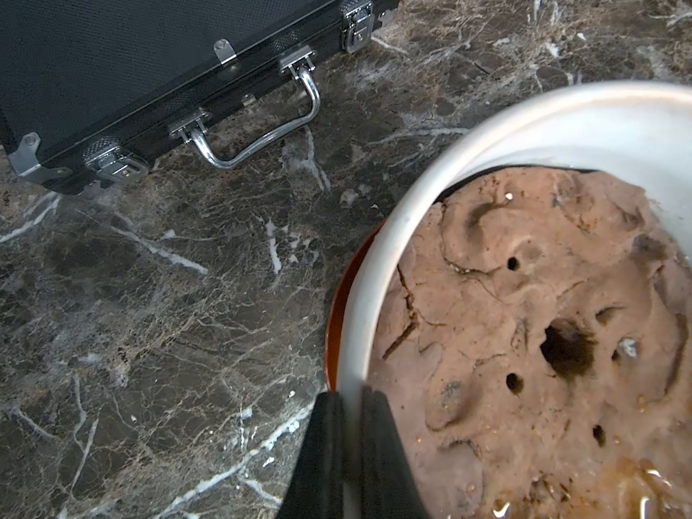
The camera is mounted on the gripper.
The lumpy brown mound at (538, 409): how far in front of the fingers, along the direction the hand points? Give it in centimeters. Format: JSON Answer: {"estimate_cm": 2.4}
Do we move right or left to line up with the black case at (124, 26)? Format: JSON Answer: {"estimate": "left"}
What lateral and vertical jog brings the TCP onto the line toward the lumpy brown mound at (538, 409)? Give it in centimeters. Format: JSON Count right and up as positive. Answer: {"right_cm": 7.3, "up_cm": -3.6}
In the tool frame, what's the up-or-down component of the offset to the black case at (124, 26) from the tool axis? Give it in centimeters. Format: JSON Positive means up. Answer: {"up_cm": 8.9}
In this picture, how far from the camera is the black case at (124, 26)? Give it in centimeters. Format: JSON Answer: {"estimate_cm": 23.0}
